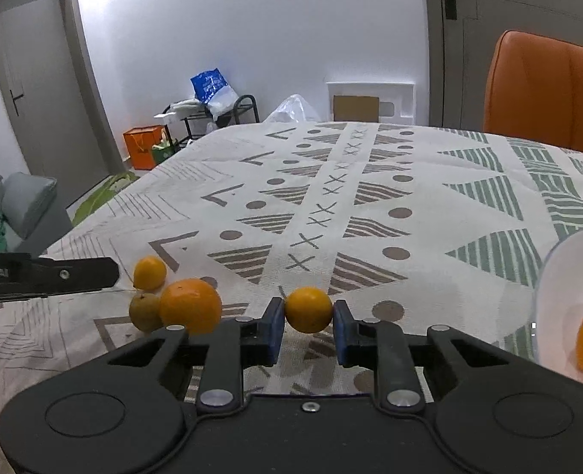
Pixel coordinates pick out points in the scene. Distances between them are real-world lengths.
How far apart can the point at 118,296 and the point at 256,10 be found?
174.6 centimetres

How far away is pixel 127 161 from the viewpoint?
8.108ft

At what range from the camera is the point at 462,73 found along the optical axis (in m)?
1.207

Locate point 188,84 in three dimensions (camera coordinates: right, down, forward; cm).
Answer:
(-70.3, -100.7, 188.0)

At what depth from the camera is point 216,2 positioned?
4.751 ft

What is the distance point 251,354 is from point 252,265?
130 mm

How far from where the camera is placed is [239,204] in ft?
0.946

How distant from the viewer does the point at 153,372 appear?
0.211 feet

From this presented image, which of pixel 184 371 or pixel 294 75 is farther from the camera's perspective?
pixel 294 75

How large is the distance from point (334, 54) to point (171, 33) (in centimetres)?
111.5

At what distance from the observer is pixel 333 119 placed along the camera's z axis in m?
1.598

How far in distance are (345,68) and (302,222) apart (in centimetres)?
149.5

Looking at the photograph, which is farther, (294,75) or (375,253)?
(294,75)

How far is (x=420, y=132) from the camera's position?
373 millimetres

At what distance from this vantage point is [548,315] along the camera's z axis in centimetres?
11.3

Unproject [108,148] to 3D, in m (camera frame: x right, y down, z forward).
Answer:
(-1.548, -0.729, 2.295)

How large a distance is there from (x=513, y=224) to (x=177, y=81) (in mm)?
2212

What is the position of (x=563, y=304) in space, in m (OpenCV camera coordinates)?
(0.144, 0.038, 0.121)

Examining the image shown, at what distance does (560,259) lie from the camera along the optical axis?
13.1cm

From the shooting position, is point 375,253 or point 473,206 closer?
point 375,253

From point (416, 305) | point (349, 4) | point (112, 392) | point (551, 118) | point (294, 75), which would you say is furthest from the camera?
point (294, 75)

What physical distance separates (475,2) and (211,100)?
1.480 metres

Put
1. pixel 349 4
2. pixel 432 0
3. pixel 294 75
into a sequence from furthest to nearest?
pixel 294 75, pixel 349 4, pixel 432 0
